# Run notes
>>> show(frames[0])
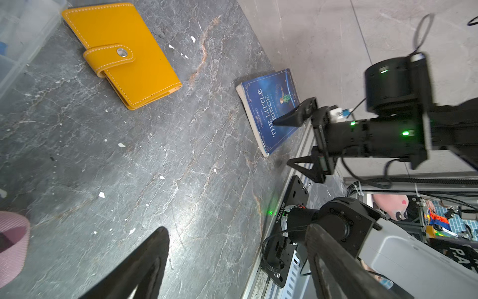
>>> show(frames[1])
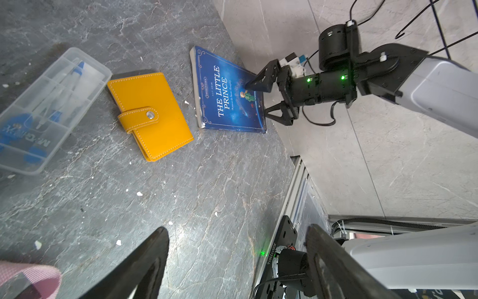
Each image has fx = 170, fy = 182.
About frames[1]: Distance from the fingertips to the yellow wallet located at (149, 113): 7.6 inches.
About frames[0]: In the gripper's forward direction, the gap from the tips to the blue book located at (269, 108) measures 11.7 inches.
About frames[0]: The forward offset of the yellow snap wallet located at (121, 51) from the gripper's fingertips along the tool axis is 5.9 inches.
